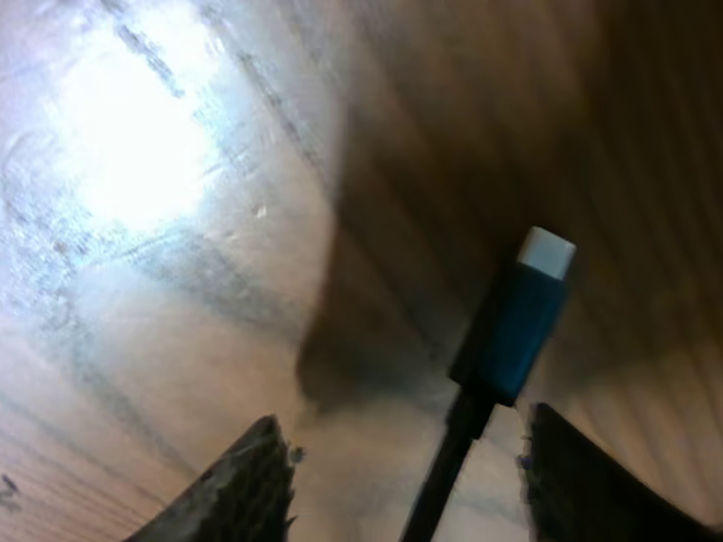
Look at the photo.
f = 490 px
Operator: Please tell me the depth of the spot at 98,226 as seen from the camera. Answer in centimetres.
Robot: Close to 8.5 centimetres.
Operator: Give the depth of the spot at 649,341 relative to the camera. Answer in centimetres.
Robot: About 9.5 centimetres from the camera.
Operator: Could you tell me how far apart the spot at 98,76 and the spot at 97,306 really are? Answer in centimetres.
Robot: Straight line: 4.4 centimetres.
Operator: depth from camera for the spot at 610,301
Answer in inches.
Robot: The depth is 3.5 inches.
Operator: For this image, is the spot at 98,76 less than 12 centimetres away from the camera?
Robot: Yes.
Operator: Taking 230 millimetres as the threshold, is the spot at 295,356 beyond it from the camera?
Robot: No.
